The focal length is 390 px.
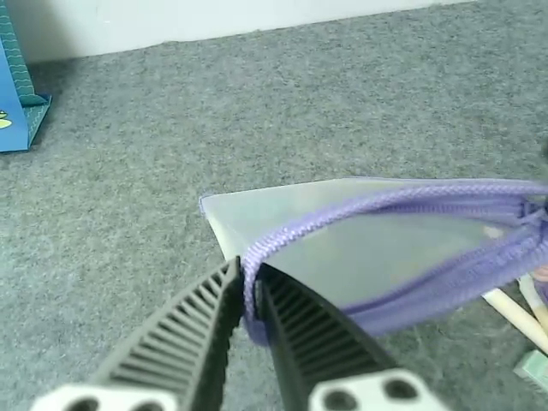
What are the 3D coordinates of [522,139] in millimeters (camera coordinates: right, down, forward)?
(221, -58, 342)

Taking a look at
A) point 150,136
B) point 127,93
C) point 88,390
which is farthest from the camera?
point 127,93

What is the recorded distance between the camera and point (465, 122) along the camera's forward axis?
359 millimetres

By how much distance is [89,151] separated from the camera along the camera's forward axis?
0.384 metres

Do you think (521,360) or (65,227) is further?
(65,227)

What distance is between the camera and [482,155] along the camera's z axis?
0.338 m

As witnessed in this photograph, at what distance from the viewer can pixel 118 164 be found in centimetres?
37.1

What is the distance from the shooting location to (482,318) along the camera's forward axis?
264 millimetres

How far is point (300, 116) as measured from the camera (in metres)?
0.384

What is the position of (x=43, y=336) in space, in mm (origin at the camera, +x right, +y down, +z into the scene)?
(-169, 96, 286)

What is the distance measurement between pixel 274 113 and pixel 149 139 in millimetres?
127

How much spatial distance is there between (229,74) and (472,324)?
1.096 ft

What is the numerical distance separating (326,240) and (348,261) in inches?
0.79

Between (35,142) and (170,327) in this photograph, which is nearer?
(170,327)

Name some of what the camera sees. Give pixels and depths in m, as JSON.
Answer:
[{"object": "small pale eraser", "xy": [535, 371], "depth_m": 0.239}]

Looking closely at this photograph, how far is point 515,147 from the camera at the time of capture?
13.35 inches

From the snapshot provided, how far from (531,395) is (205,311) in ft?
0.783

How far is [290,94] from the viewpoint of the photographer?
402 mm
